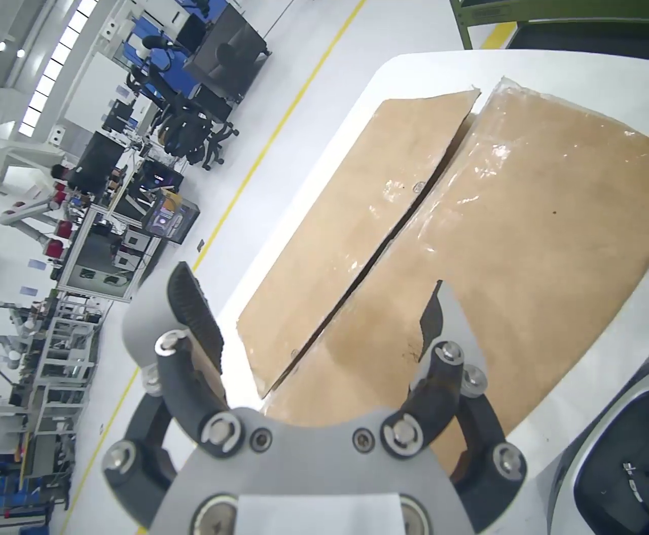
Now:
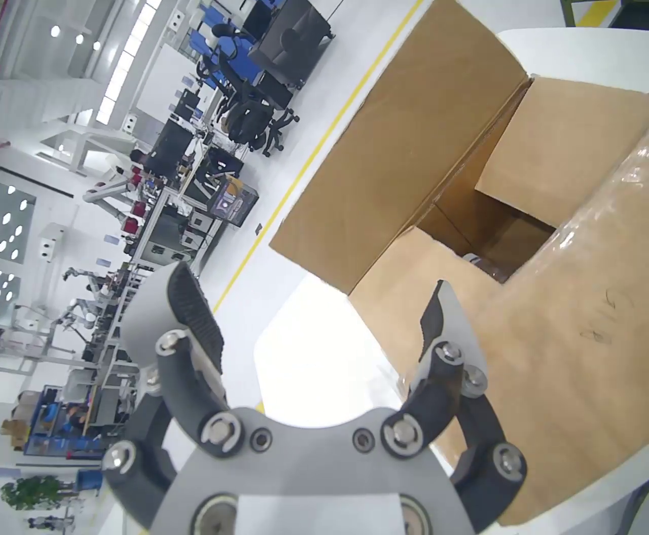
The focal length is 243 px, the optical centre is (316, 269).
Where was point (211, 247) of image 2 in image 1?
[149, 268]
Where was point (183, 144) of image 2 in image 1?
[113, 157]
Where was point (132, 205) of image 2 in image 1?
[56, 226]
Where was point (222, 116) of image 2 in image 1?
[157, 128]
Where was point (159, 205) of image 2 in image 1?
[87, 224]
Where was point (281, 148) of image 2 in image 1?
[221, 161]
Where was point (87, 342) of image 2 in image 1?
[13, 384]
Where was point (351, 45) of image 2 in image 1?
[287, 62]
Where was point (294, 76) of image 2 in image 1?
[232, 90]
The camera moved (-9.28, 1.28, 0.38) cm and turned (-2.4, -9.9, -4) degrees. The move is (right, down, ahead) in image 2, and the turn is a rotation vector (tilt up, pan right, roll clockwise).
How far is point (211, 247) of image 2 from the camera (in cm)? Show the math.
In image 1: (149, 268)
Lens distortion: small
Without the rotation = (149, 268) rotated by (2.4, 9.9, 4) degrees = (205, 249)
Parallax in x = 205 − 211 = -6 px, too small to triangulate
Depth ≈ 349.0 cm
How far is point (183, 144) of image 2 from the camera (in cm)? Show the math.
In image 1: (113, 157)
Lens distortion: too large to triangulate
Depth ≈ 289.6 cm
